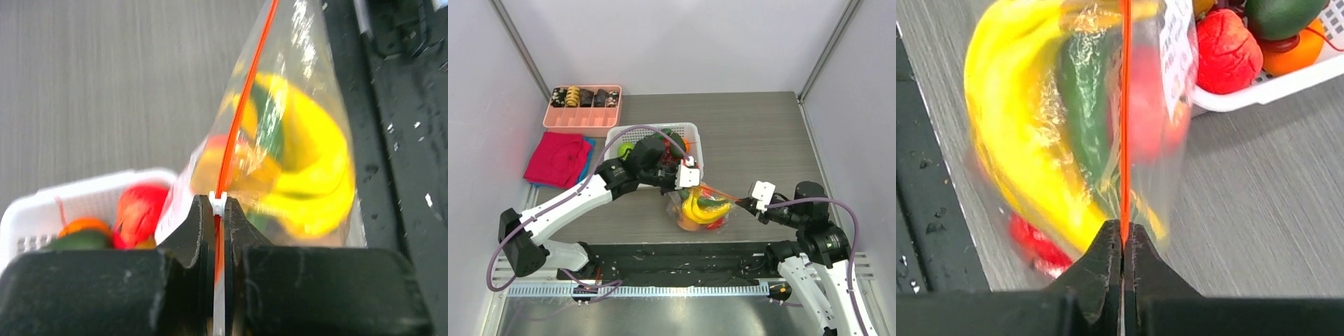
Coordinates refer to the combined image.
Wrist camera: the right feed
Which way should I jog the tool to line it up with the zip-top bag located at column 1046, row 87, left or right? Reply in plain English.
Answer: To center on the zip-top bag located at column 1046, row 87, the arm must translate left.
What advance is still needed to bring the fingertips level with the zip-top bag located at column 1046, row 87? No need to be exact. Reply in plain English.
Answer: The fingertips would come level with the zip-top bag located at column 1046, row 87 after a forward move of 8cm.
